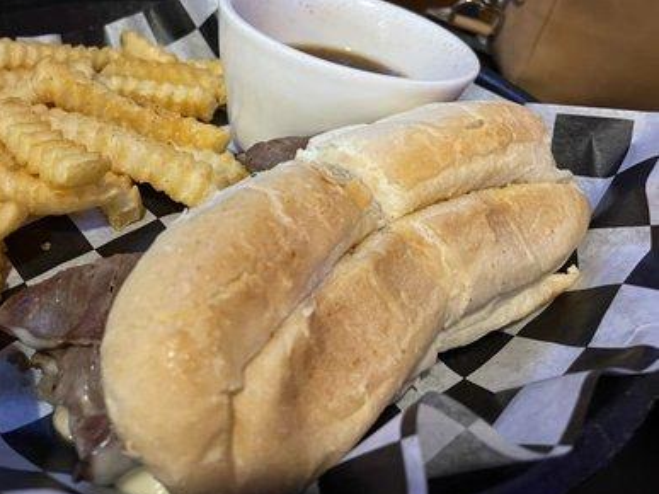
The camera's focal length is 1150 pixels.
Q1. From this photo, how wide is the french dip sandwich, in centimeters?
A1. 7.9

